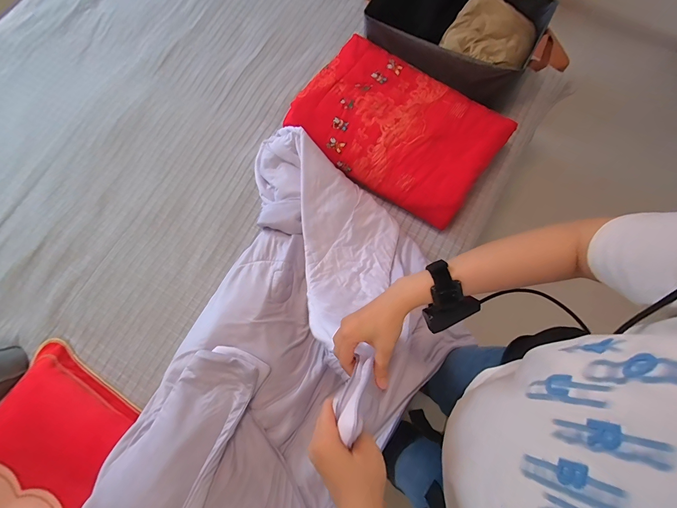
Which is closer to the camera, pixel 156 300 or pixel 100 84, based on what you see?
pixel 156 300

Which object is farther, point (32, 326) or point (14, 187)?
point (14, 187)

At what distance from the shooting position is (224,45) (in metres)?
1.126

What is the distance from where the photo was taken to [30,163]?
39.93 inches

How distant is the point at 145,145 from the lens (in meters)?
1.015

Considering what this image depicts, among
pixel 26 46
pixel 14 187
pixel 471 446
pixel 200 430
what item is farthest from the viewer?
pixel 26 46

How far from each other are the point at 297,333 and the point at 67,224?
750 millimetres

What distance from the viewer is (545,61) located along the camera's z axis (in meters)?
0.927

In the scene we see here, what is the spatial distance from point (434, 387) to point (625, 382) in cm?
58.7

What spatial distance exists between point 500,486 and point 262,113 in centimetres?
107.2

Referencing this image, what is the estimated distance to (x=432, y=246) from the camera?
902 millimetres

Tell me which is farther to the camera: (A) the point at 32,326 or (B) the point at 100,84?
(B) the point at 100,84

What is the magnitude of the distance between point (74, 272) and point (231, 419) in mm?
621

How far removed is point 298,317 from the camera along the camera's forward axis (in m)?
0.850

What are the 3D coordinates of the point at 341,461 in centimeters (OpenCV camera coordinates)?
(0.3, 19.4, 30.3)

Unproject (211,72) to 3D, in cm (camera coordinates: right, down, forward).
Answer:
(-42.0, -59.9, 107.0)

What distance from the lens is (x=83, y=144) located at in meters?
1.022

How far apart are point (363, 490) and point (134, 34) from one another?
58.79 inches

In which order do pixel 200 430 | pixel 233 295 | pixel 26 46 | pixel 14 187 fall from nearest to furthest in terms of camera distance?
pixel 200 430 < pixel 233 295 < pixel 14 187 < pixel 26 46

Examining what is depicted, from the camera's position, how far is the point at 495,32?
0.905 m

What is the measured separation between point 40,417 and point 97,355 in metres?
0.165

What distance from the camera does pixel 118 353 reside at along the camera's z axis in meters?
0.864

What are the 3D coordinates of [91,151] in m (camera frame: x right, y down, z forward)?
(-0.776, -0.323, 1.019)
